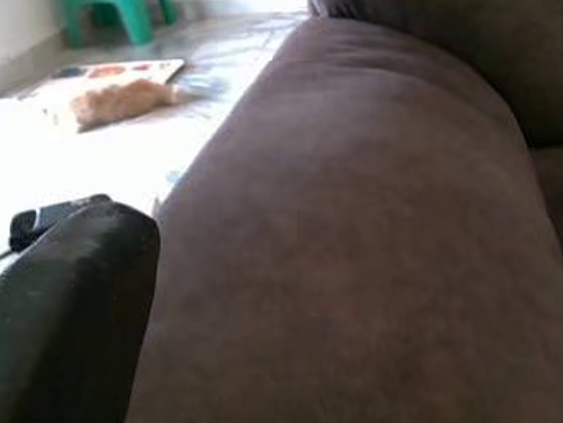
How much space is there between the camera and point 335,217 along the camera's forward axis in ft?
1.19

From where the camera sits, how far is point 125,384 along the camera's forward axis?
90mm

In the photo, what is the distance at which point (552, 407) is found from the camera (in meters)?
0.30

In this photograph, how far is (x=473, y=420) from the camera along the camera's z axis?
27.7cm

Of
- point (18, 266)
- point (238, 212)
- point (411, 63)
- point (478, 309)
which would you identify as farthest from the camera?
point (411, 63)

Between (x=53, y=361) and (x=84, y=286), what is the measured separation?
12 millimetres

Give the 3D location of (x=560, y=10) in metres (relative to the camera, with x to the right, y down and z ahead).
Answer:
(0.283, -0.204, 0.645)

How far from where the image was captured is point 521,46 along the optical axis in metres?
0.66

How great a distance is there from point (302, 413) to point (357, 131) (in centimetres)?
23.8

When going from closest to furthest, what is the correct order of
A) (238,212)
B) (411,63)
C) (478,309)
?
(478,309), (238,212), (411,63)

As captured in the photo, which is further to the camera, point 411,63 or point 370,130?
point 411,63

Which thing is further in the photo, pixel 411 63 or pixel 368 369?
pixel 411 63

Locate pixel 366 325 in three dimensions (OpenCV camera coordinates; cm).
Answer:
(3.9, 5.1, 30.0)

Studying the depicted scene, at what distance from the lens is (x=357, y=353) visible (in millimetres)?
288

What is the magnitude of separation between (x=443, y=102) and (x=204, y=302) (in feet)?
1.07

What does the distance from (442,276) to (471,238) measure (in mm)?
51

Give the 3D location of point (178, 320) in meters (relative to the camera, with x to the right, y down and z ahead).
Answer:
(-0.047, 0.050, 0.311)

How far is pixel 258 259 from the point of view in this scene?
0.34 metres

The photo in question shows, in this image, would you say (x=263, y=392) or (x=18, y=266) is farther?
(x=263, y=392)

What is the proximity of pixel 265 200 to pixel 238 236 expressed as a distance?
36 mm

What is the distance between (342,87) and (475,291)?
25.8cm

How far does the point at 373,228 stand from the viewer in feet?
1.17

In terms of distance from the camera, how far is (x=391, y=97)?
527 millimetres
